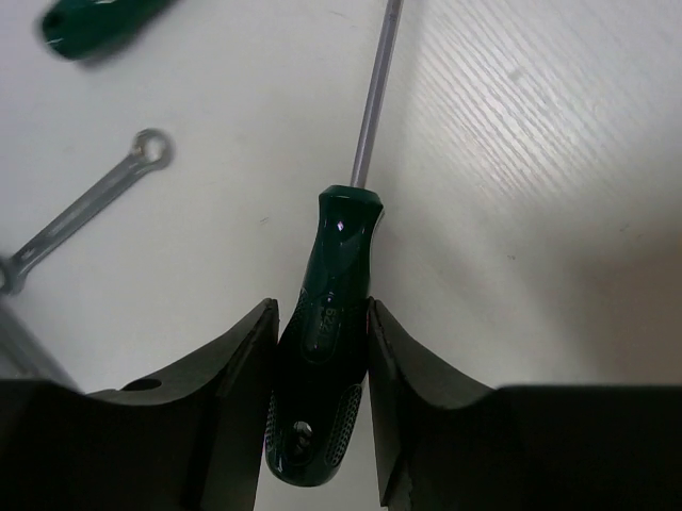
Work out how far the spot at column 529, row 139 is from the camera's viewpoint. (Unit: m)
Answer: 0.203 m
Distance, the spot at column 38, row 165 to the spot at column 415, row 364? (Unit: m)
Answer: 0.303 m
Depth estimate for the spot at column 63, row 77, please. (Unit: m)
Answer: 0.261 m
Guess how far the spot at column 415, row 364 is from the lens. (Unit: m)
Answer: 0.088 m
What depth does the camera see the spot at column 298, row 462 at? (Unit: m)
Answer: 0.127 m
Could you estimate how far the spot at column 38, row 165 is from the camera? (Unit: m)
Answer: 0.278 m
Estimate the camera's range to the spot at column 237, row 30. (Unit: m)
Answer: 0.228 m
